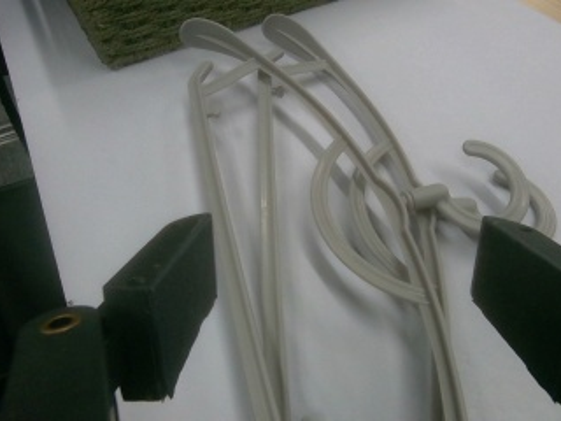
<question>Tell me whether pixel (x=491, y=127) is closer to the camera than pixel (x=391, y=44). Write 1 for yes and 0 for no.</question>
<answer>1</answer>
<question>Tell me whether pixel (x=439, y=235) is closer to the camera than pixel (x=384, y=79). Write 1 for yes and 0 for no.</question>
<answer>1</answer>
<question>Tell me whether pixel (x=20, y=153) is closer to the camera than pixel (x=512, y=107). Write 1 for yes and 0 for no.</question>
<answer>0</answer>
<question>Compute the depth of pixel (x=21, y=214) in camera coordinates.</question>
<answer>0.344 m from the camera.</answer>
